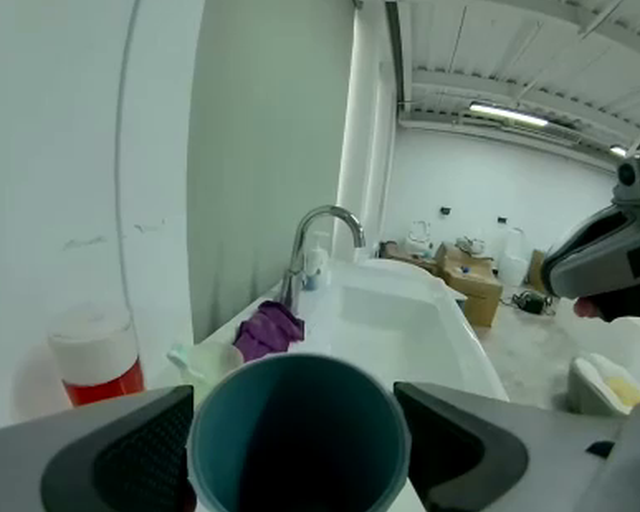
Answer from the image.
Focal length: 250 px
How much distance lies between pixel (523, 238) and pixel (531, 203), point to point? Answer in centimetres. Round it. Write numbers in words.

seventy-one centimetres

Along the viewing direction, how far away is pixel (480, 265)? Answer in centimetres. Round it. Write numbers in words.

two hundred fifty-eight centimetres

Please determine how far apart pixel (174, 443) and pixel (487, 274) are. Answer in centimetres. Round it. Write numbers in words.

two hundred ninety-two centimetres

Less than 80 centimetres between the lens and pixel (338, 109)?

nope

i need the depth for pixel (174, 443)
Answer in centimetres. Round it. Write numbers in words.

six centimetres

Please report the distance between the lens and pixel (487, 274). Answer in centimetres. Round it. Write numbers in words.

two hundred thirty-six centimetres

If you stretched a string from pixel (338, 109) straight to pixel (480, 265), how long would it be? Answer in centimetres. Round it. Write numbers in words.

two hundred twenty-eight centimetres

